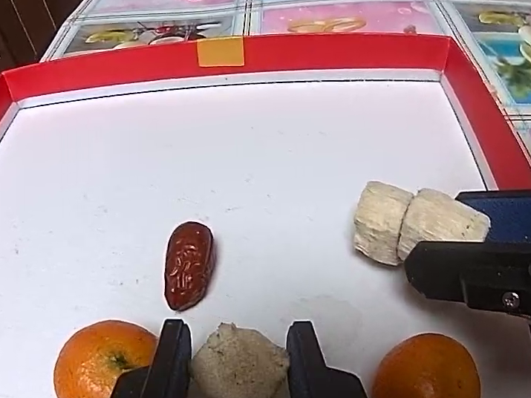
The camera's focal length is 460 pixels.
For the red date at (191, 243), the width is 0.6 in.
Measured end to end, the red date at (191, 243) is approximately 1.2 in.
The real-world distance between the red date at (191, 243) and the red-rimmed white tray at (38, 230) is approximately 3.2 in.
